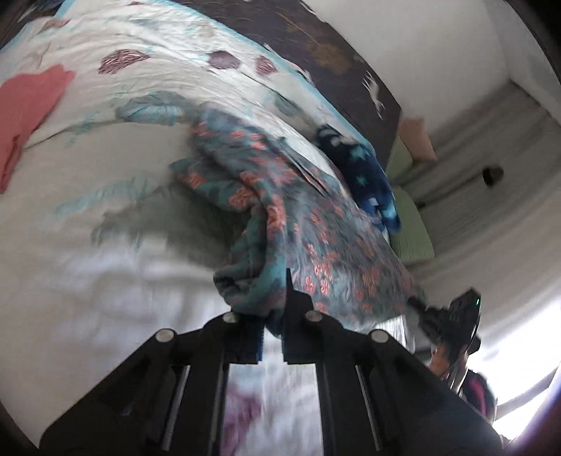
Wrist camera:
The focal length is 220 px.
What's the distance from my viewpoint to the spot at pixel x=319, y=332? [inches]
approx. 3.0 in

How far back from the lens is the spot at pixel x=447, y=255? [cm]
approx. 105.5 cm

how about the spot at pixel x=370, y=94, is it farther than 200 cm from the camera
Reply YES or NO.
NO

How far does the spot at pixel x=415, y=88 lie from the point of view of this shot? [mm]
approx. 1050 mm

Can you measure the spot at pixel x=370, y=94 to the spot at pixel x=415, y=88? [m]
approx. 0.495 m

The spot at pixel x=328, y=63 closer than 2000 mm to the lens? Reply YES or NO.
YES

